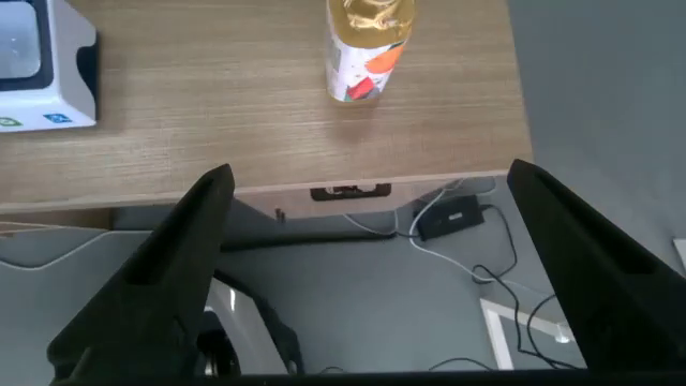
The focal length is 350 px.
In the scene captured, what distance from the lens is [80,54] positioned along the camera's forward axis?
336mm

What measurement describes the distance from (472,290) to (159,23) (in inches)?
42.61

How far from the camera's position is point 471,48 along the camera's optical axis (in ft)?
1.328

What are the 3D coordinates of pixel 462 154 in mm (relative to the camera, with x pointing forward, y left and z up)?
(382, -131, 41)

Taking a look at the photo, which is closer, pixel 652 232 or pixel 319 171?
pixel 319 171

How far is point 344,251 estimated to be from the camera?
1105 mm

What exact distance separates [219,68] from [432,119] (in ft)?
0.773

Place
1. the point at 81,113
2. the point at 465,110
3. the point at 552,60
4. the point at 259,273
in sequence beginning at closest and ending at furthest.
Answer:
the point at 81,113 < the point at 465,110 < the point at 259,273 < the point at 552,60

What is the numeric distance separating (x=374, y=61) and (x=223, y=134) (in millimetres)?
173

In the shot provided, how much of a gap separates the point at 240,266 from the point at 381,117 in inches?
32.59

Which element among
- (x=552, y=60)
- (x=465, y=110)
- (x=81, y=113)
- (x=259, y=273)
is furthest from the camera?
(x=552, y=60)

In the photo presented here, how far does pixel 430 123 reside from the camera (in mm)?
384

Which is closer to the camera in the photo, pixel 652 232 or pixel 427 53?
pixel 427 53

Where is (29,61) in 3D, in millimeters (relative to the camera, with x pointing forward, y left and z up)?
(297, 267, 112)

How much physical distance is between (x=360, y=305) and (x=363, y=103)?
830 millimetres

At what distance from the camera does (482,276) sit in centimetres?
112.6

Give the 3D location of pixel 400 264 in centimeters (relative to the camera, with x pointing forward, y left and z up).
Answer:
(111.4, -18.3, -22.8)

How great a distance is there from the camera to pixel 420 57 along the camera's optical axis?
0.396 meters

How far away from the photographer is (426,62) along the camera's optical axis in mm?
395

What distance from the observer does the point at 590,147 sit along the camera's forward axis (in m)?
1.224

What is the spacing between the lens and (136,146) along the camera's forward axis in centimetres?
35.2

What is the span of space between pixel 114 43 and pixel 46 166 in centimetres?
14.3

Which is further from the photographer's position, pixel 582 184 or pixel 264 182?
pixel 582 184
